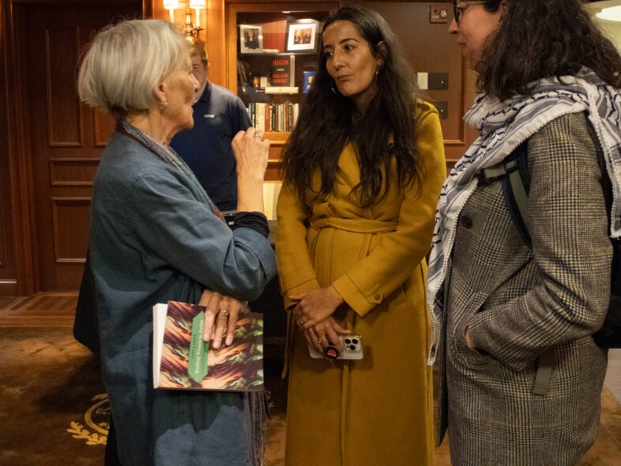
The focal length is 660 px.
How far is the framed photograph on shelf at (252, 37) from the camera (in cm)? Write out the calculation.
Opposite edges: (250, 24), (250, 53)
Actual span ≈ 22.6 cm
Span in the image = 53 - 24 = 29 px
Depth = focal length × actual span / span in the image = 660 × 22.6 / 29 = 514.3 cm
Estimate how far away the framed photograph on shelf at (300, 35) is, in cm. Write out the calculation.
Opposite edges: (287, 31), (318, 31)
Actual span ≈ 24.5 cm
Span in the image = 318 - 287 = 31 px
Depth = focal length × actual span / span in the image = 660 × 24.5 / 31 = 521.6 cm
